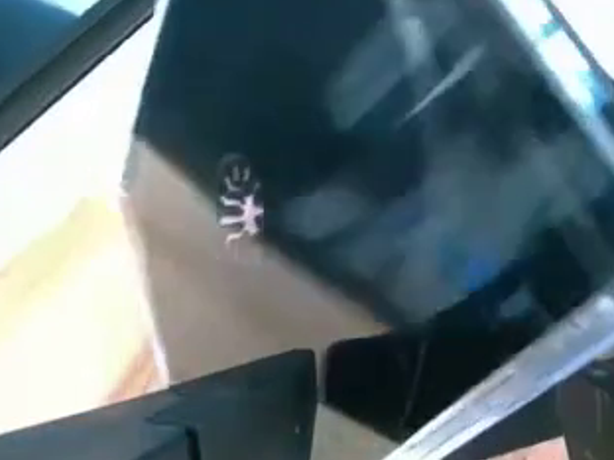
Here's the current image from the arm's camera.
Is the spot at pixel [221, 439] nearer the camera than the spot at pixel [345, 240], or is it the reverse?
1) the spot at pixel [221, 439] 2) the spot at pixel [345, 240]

1) the spot at pixel [221, 439]

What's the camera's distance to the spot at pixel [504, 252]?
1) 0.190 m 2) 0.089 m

2) 0.089 m

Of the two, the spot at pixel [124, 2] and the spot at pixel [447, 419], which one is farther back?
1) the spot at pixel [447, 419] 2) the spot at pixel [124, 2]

2) the spot at pixel [124, 2]

